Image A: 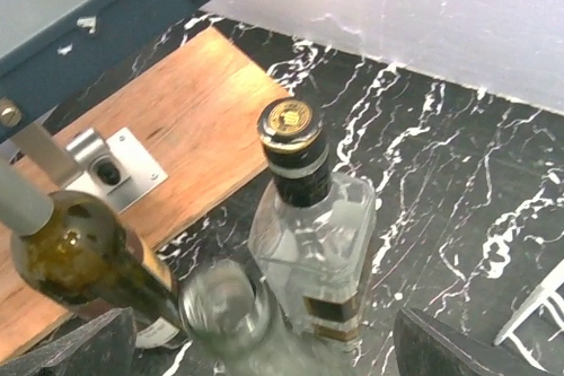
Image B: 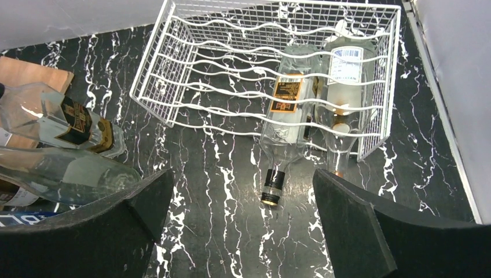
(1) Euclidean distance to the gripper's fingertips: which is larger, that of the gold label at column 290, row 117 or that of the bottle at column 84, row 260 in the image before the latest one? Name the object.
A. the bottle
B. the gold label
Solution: A
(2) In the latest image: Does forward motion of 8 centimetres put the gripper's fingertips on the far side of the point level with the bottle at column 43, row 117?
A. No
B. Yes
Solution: A
